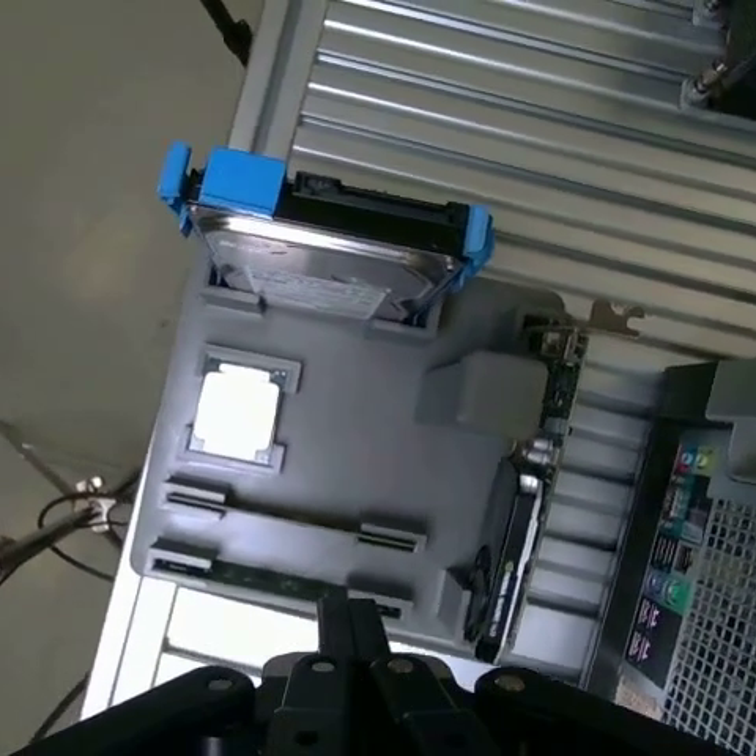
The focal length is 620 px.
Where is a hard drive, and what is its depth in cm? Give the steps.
Location: (307, 243)
Opposite edges: (171, 209), (466, 277)
Size in pixels = sqrt((466 - 171)^2 + (277 - 209)^2) = 303 px
True size: about 11.2 cm
Depth = focal length * true size / size in pixels = 620 * 11.2 / 303 = 22.9 cm
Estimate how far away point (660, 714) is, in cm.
29.7
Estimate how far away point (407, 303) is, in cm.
28.2
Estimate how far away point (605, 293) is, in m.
0.365
